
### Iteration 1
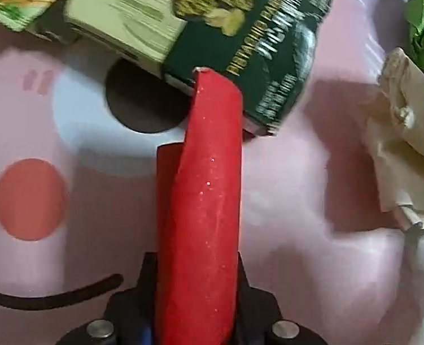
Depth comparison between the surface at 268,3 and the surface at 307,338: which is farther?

the surface at 268,3

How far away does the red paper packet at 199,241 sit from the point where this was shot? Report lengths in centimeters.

8.2 centimetres

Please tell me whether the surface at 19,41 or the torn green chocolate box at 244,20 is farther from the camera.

the surface at 19,41


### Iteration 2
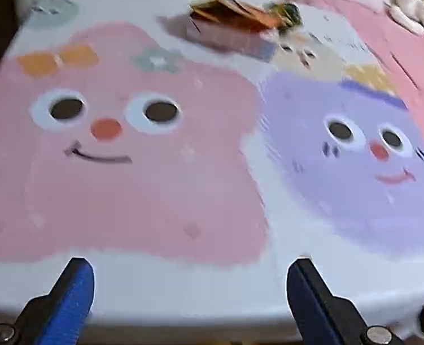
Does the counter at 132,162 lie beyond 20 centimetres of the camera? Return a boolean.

true

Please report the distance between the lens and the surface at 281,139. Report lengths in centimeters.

42.1 centimetres


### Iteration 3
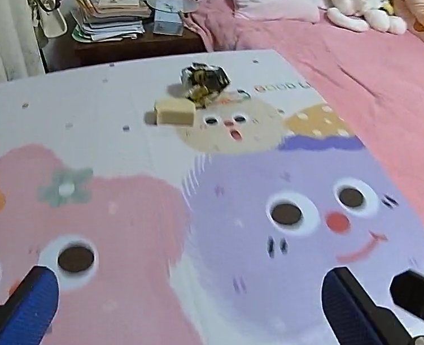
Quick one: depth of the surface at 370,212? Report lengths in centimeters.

42.3 centimetres

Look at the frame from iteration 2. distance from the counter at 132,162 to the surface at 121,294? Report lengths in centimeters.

14.0 centimetres

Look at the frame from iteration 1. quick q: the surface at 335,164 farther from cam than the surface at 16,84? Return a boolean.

true

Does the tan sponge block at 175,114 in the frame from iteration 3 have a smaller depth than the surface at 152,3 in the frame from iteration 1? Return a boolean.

false

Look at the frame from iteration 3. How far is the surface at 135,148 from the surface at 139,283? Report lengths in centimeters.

20.3 centimetres

